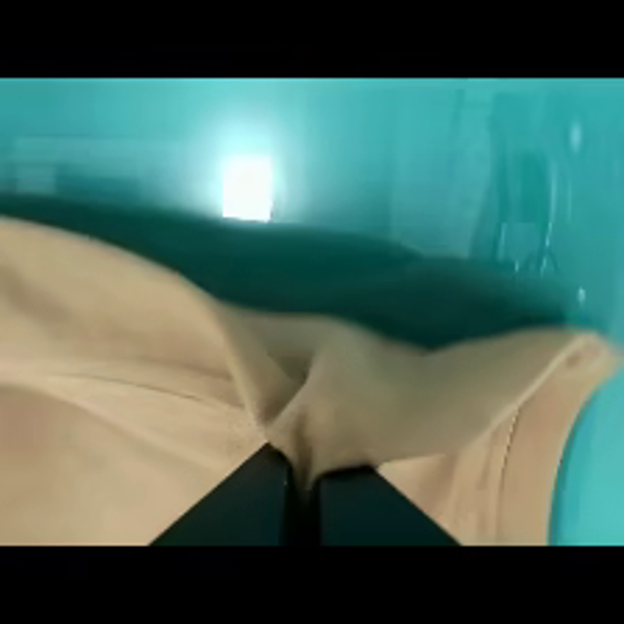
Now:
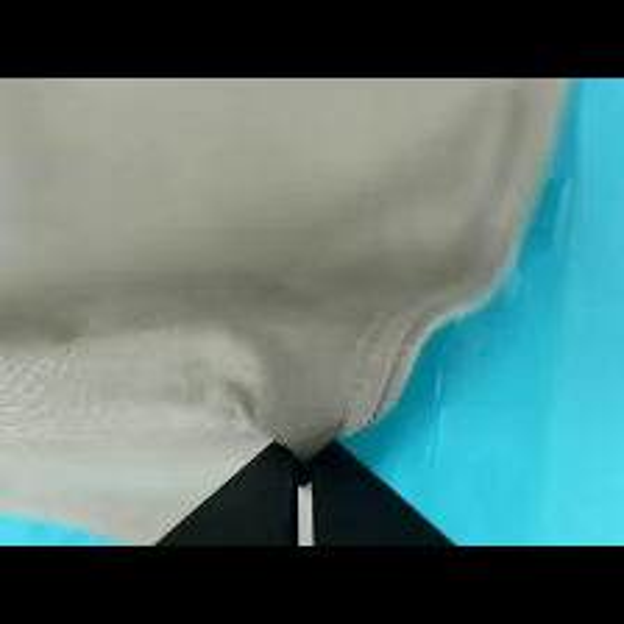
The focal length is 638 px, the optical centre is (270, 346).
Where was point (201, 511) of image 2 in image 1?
on the gripper
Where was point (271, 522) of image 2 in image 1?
on the gripper
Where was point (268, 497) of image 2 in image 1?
on the gripper
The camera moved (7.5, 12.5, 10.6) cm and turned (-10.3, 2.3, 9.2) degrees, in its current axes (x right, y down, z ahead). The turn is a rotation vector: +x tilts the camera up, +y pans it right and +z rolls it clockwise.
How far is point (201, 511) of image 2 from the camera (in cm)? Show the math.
In image 1: it moves with the camera, so can't triangulate
Depth by eye ≈ 11.6 cm
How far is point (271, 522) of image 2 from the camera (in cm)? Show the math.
In image 1: it moves with the camera, so can't triangulate
Depth by eye ≈ 11.2 cm
